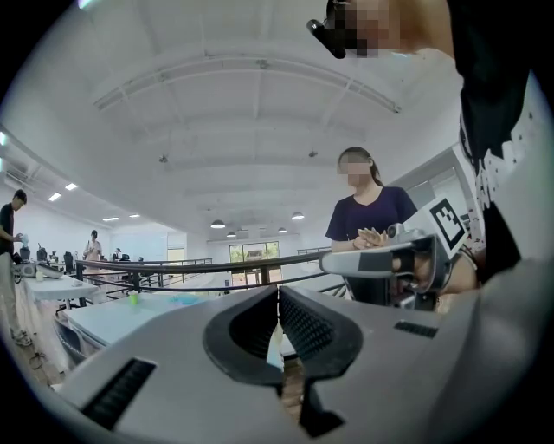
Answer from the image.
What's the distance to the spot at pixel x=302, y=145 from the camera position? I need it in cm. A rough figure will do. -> around 345 cm
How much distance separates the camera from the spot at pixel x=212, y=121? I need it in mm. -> around 2250 mm
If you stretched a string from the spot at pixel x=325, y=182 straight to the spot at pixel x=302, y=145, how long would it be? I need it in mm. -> around 2588 mm
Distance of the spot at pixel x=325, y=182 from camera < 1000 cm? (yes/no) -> yes
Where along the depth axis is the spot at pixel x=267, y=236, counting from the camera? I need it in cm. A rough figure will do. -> around 756 cm
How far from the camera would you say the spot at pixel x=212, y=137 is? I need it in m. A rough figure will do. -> around 2.71 m
